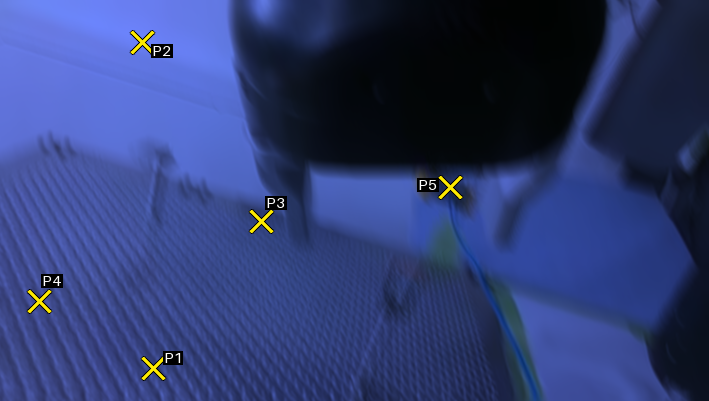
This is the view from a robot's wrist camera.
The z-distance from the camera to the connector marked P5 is 52.6 centimeters.
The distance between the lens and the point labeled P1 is 50.6 centimeters.
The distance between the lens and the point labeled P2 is 147.4 centimeters.
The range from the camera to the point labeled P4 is 53.9 centimeters.
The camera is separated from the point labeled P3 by 86.0 centimeters.
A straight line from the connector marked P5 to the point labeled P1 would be 35.0 centimeters long.
